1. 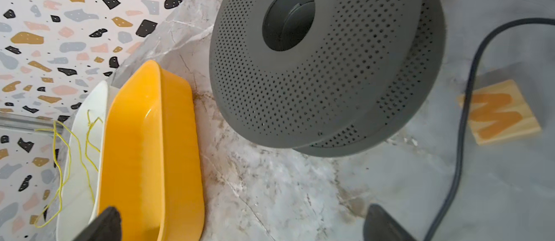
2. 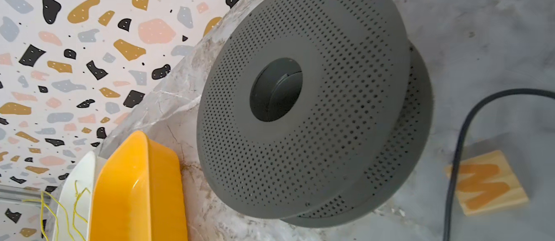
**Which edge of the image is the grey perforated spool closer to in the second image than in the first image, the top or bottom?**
bottom

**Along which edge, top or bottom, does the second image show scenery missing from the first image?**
top

